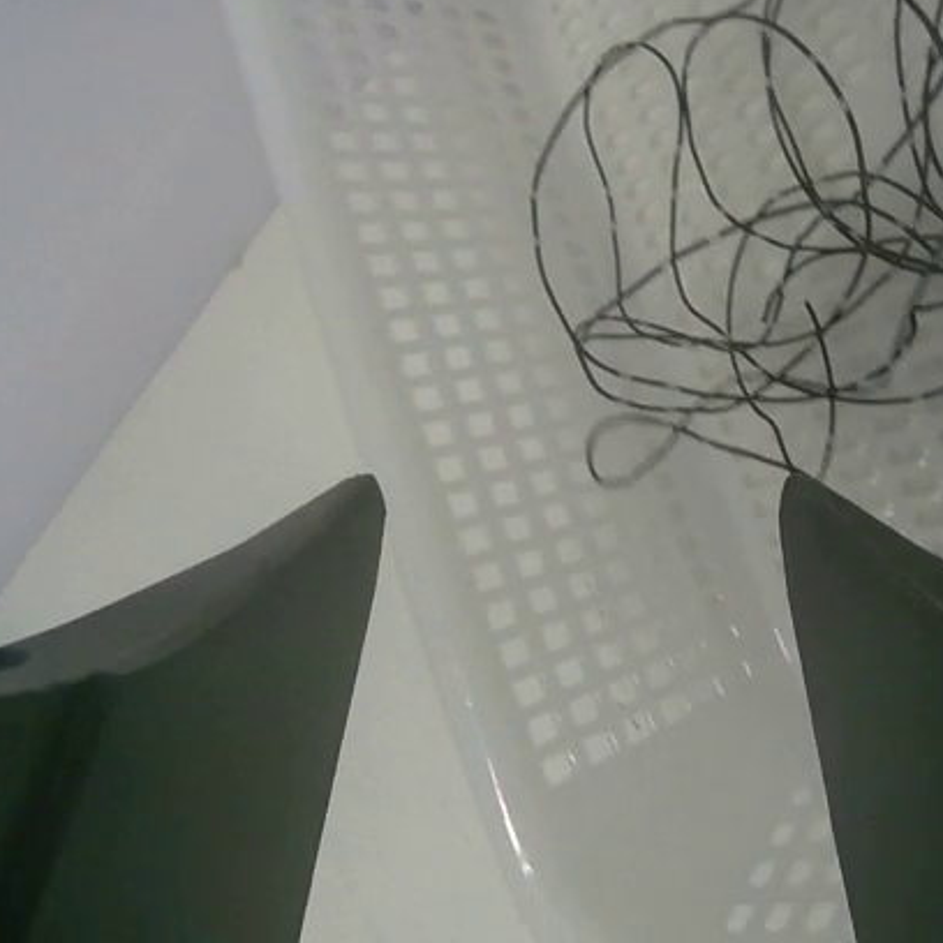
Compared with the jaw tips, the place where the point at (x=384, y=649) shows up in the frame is lower.
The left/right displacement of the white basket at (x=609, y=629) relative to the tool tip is 0.9 centimeters right.
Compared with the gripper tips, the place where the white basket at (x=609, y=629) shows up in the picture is lower.
